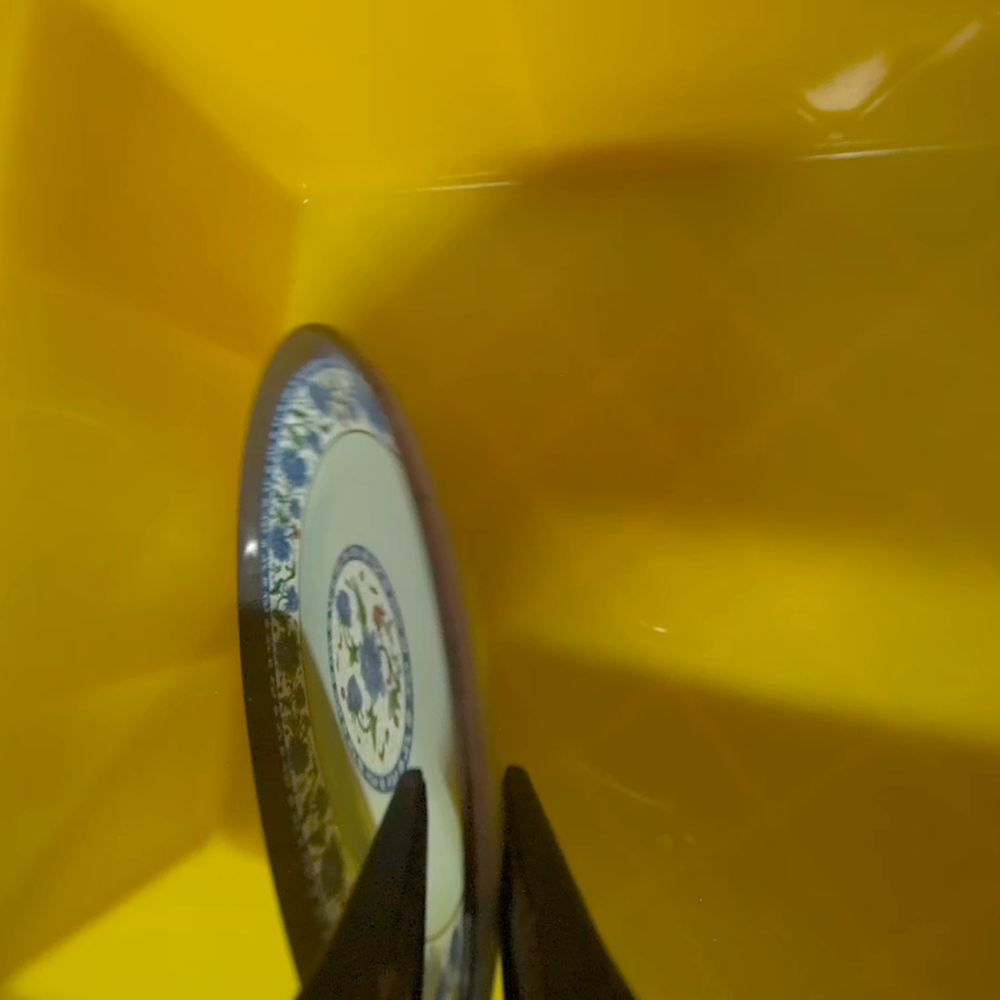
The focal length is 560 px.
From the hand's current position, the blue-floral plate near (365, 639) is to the left.
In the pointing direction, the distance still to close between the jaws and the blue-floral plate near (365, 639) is 4.3cm.
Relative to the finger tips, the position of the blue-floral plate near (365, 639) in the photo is higher.
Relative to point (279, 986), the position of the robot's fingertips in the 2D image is higher.
